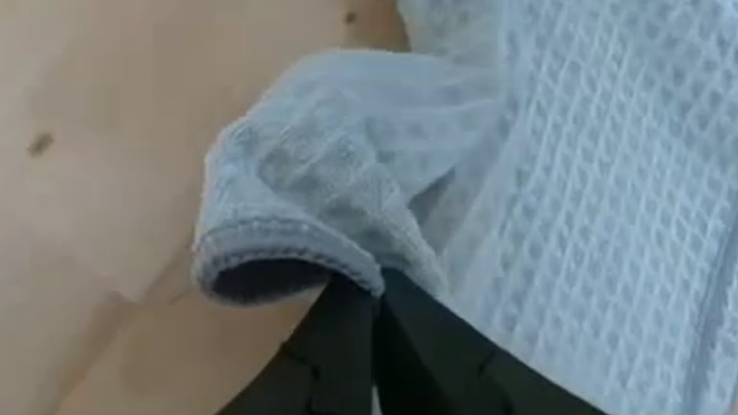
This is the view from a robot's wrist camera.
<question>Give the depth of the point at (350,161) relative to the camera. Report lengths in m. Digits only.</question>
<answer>0.110</answer>
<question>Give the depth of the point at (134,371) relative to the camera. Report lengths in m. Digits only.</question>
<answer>0.126</answer>
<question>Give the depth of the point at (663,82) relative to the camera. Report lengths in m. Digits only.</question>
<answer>0.184</answer>
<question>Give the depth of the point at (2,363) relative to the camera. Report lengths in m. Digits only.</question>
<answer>0.116</answer>
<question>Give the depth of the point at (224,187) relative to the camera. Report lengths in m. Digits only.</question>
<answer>0.098</answer>
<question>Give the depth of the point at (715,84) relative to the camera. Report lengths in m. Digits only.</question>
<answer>0.187</answer>
